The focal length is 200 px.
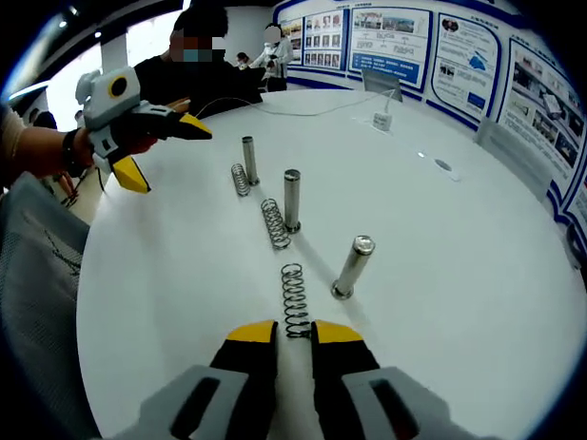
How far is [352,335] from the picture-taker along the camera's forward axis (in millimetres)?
77

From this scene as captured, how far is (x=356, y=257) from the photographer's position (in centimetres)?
10.0

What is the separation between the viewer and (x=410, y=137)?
0.392 m

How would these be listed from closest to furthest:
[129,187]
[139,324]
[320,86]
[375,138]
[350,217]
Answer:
1. [139,324]
2. [129,187]
3. [350,217]
4. [375,138]
5. [320,86]

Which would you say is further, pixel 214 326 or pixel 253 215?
pixel 253 215

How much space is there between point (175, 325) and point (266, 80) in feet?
7.904

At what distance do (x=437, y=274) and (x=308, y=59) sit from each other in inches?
149.96

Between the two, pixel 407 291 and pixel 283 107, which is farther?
pixel 283 107

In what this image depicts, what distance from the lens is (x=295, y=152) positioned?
0.290 metres

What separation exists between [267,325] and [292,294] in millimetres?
42

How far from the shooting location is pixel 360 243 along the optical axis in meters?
0.097

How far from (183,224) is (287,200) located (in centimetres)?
11.5

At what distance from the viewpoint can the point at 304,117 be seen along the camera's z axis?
424 mm

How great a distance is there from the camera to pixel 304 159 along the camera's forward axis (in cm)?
27.5

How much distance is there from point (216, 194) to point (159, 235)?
0.081 metres

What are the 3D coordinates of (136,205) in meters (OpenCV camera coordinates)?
(-0.210, -0.021, 0.208)

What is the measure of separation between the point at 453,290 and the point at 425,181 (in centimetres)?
17.9

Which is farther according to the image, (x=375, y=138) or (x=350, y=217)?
(x=375, y=138)

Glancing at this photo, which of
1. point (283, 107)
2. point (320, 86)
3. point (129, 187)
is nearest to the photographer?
point (129, 187)

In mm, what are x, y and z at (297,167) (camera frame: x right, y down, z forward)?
(5, -69, 258)

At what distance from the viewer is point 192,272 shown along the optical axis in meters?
0.148

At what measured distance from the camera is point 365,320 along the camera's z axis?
0.401 ft

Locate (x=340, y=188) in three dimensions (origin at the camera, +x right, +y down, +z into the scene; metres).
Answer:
(0.054, -0.037, 0.228)
